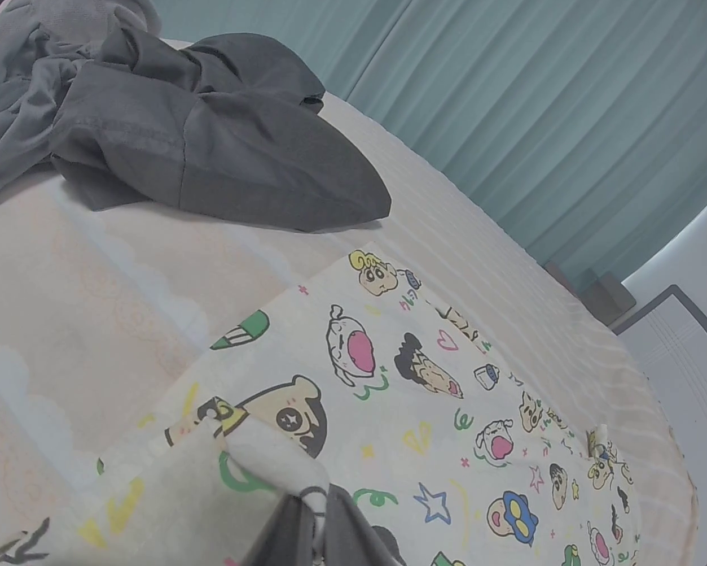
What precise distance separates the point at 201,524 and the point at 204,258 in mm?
137

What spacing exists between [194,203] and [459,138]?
1.43 meters

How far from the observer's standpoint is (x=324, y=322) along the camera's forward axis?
16.9cm

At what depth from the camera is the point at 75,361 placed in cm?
8.1

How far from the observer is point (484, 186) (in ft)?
4.50

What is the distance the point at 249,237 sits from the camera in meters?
0.19

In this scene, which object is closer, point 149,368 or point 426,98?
point 149,368

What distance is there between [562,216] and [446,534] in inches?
64.16

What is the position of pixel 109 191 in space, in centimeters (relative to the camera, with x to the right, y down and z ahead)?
(-14.4, -6.2, 14.1)

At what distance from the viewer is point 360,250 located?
23.8 centimetres

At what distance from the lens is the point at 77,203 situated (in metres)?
0.13

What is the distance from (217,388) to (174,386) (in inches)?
0.68

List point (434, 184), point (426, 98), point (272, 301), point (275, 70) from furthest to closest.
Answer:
point (426, 98)
point (434, 184)
point (275, 70)
point (272, 301)

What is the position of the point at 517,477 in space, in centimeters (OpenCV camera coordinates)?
(13.0, 14.0, 17.8)

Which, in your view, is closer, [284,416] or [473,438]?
[284,416]

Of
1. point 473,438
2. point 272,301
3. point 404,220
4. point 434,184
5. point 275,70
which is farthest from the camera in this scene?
point 434,184

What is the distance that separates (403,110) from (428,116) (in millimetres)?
119

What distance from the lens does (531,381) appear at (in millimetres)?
310

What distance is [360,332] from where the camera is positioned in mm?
182

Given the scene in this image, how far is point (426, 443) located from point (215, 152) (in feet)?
0.71

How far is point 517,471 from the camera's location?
18.1cm

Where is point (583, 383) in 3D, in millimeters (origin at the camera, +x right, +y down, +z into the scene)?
(448, 171, 467)

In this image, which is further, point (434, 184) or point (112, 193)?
point (434, 184)
